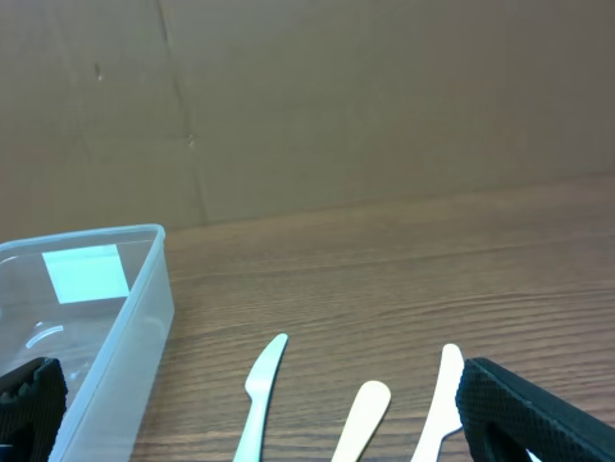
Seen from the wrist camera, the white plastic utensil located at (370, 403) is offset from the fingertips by 8.5 centimetres right.
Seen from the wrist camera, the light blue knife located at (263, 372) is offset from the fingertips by 0.6 centimetres right.
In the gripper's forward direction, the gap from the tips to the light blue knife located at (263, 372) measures 19.7 centimetres.
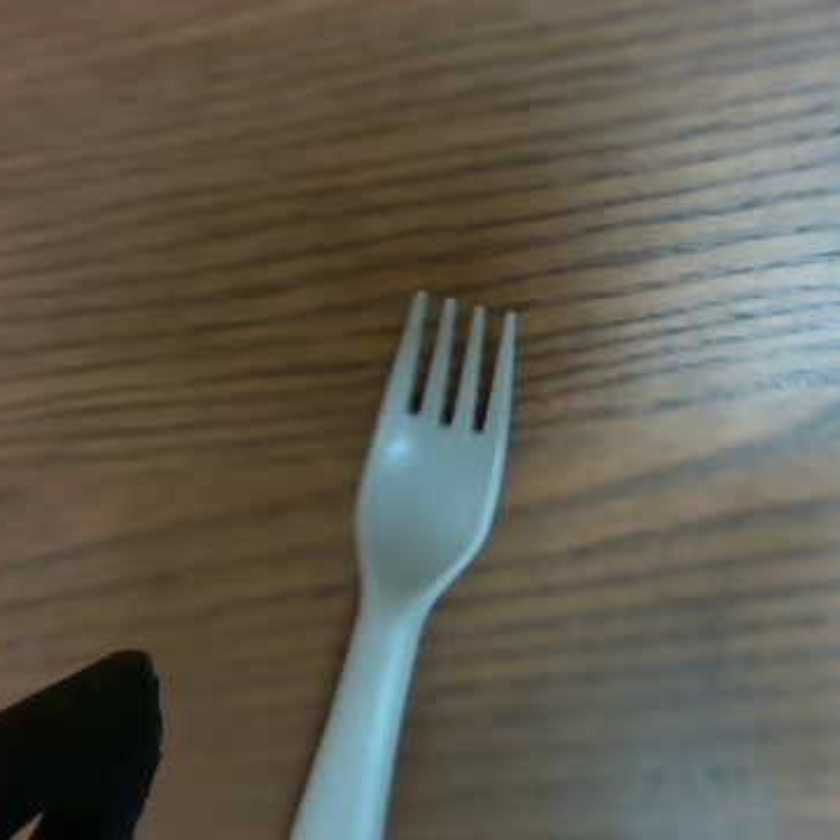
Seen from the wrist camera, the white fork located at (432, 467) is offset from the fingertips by 1.8 centimetres left.
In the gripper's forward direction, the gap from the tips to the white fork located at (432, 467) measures 5.7 centimetres.
